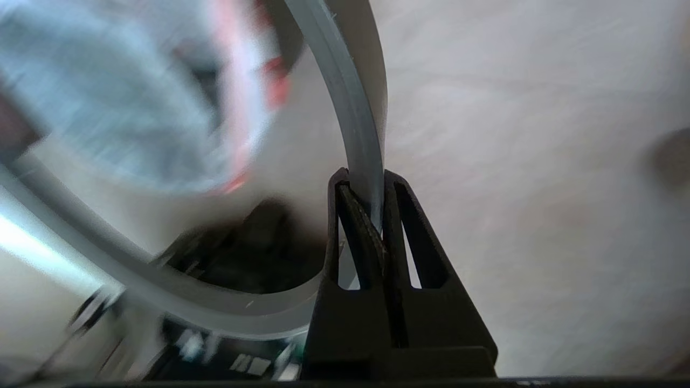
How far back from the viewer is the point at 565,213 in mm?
632

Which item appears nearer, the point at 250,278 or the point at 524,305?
the point at 250,278

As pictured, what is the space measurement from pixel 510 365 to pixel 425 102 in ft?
2.649

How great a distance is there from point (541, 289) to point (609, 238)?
17.8cm

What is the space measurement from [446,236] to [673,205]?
0.379 metres

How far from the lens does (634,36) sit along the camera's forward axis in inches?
17.74

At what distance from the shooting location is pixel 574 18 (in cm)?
44.8

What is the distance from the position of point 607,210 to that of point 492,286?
0.278 meters

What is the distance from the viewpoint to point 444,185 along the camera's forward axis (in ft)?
2.109

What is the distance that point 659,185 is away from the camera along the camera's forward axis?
0.567m

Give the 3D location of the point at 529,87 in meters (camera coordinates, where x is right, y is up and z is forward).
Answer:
(0.269, 0.159, 0.511)

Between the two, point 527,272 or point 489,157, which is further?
point 527,272

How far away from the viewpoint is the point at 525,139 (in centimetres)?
56.2

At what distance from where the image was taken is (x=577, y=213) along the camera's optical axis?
629mm

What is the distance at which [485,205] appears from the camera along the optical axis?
65.3cm

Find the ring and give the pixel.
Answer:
[345, 97]

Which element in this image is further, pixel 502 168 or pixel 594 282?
pixel 594 282

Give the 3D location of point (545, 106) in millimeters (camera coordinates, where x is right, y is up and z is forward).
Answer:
(301, 133, 524)
